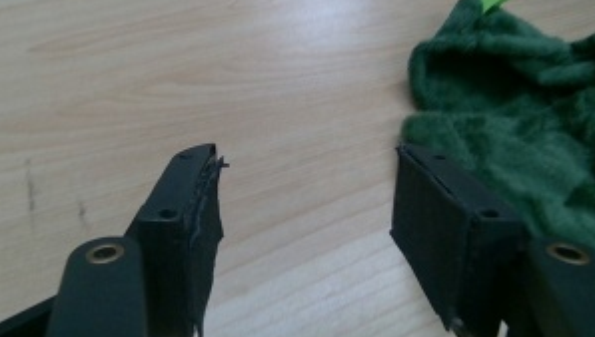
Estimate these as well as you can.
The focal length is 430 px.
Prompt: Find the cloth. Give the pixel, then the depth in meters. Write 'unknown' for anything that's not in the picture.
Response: (568,114), 0.229m

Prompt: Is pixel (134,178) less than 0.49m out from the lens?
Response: yes

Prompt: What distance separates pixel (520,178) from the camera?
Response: 0.209m

